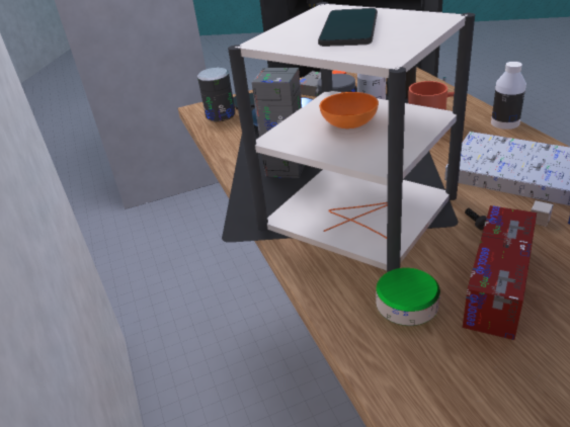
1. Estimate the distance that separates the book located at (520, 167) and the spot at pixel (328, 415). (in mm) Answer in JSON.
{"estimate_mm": 835}
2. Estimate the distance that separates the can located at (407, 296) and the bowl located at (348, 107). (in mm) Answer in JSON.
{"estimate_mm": 338}
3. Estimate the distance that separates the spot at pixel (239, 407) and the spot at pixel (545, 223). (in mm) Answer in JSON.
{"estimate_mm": 973}
